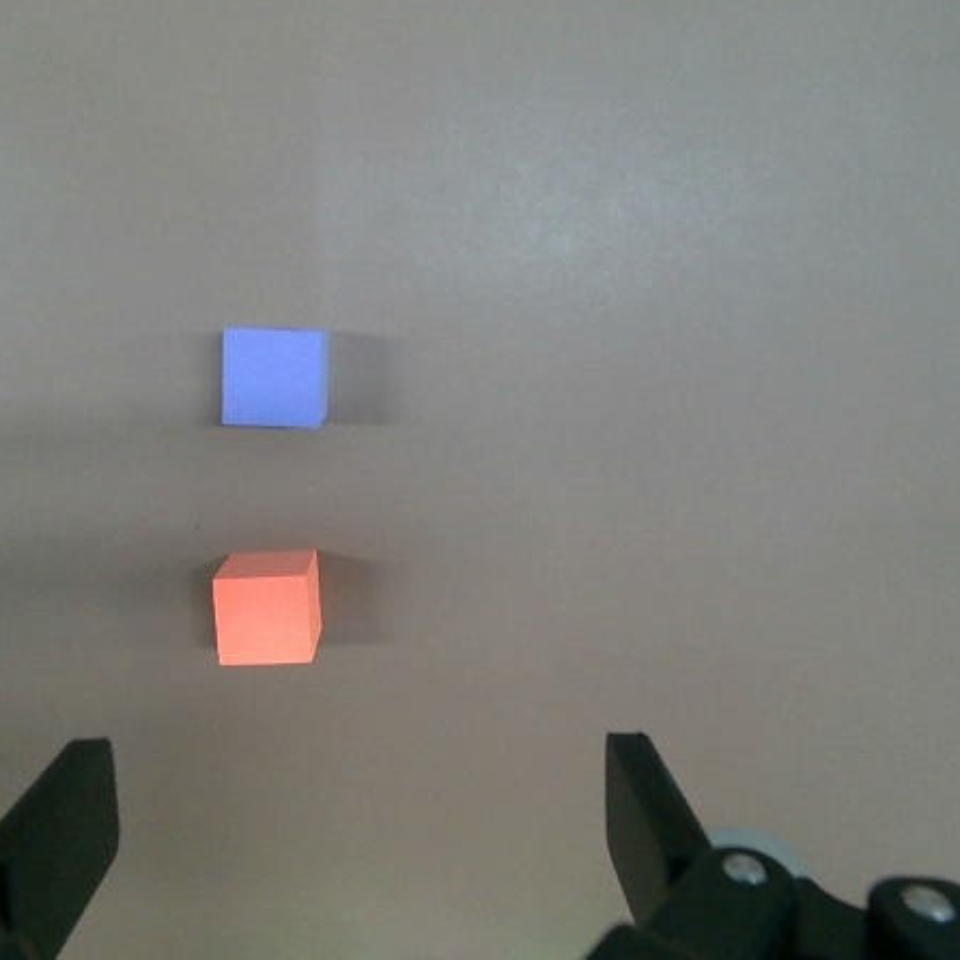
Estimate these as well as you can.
the sky-blue block seen at (274, 366) width, estimated - 6.4 cm
measured distance the orange block seen at (265, 588) to the sky-blue block seen at (274, 366) - 14.3 cm
camera range to the orange block seen at (265, 588) - 53.8 cm
